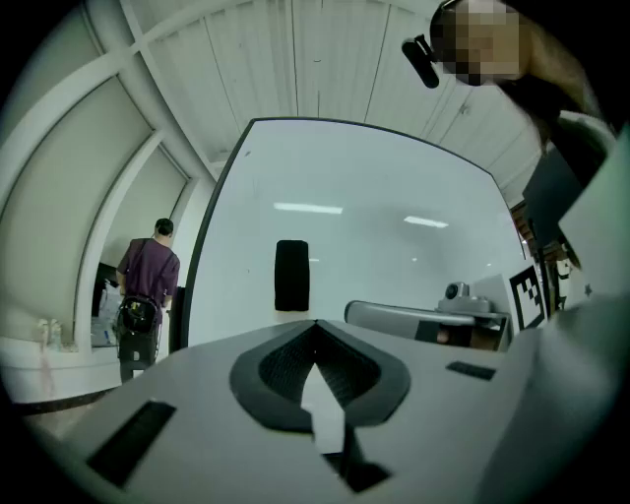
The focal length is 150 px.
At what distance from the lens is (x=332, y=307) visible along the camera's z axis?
246 mm

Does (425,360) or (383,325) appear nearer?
(425,360)

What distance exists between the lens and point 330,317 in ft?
0.790

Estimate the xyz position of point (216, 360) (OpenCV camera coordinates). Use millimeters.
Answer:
(-45, 49, 50)

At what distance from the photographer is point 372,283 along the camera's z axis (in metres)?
0.266

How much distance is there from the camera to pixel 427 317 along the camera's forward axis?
0.254ft

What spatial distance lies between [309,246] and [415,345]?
229mm

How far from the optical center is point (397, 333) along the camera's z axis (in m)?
0.082

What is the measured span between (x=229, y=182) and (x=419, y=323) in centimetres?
40.1

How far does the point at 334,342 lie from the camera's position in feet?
0.262

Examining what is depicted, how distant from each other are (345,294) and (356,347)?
0.193 m

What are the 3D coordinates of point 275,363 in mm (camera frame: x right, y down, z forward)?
(-20, 55, 61)

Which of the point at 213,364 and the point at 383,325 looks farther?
the point at 383,325

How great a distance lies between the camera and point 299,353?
0.082m

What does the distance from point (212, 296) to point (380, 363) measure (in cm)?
27.7

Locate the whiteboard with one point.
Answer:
(394,236)

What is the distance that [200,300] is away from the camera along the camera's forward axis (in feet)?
0.725
